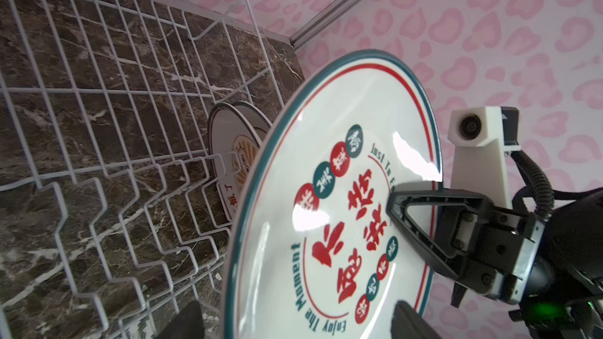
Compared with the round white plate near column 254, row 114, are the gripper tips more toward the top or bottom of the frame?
bottom

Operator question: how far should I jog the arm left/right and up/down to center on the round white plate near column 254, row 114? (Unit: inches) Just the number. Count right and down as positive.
-1.6, -0.7

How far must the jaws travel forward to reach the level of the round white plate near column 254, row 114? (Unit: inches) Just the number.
8.2

